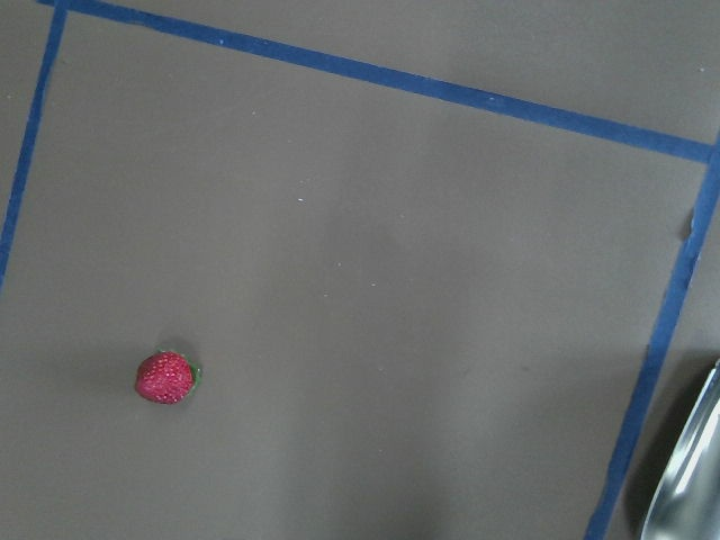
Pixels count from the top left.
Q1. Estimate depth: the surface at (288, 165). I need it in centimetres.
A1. 31.0

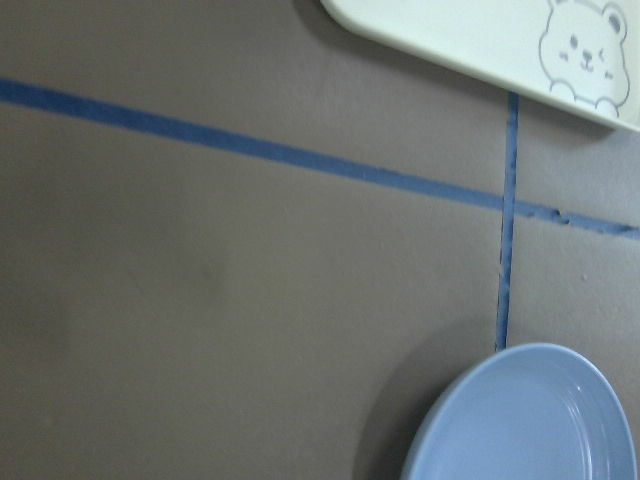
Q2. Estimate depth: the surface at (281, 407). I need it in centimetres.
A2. 24.4

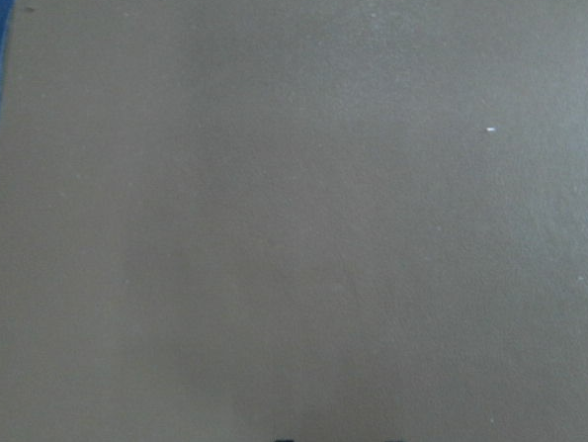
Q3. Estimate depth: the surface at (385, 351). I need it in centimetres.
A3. 15.6

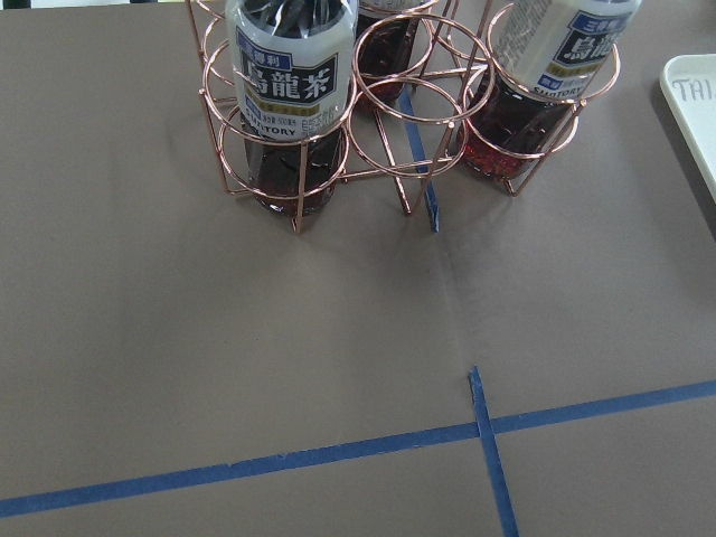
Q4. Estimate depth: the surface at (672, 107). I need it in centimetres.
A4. 46.2

